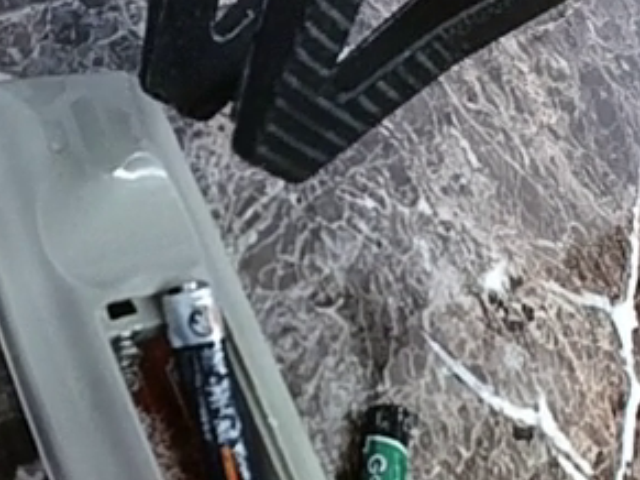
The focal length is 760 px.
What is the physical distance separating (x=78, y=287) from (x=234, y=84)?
45mm

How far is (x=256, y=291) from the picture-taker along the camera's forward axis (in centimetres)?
17.2

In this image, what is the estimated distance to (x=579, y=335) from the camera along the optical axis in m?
0.234

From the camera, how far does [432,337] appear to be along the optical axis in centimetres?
19.7

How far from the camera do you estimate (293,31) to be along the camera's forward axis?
0.096 m

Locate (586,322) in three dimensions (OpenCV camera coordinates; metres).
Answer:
(0.089, 0.026, 0.240)

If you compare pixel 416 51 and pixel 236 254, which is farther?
pixel 236 254

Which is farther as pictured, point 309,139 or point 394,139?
point 394,139

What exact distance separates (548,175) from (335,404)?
140 mm

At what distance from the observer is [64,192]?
0.439 feet

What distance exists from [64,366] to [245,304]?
0.124ft

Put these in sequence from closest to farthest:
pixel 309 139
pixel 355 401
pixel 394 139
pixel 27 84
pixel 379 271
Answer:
1. pixel 309 139
2. pixel 27 84
3. pixel 355 401
4. pixel 379 271
5. pixel 394 139

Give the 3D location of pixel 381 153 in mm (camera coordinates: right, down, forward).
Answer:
(18, -25, 220)

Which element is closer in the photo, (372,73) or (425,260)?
(372,73)

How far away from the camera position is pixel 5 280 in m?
0.124

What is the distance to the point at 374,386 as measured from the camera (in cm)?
17.9

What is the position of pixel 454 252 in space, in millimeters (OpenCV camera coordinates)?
(39, 3, 218)

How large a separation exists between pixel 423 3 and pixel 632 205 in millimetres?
216

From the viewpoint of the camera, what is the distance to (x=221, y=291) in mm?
142

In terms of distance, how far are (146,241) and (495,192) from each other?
14.0 cm

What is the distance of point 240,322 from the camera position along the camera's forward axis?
0.142 metres

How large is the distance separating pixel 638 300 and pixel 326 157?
0.196 m

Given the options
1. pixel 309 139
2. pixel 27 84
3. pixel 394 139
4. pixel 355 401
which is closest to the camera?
pixel 309 139
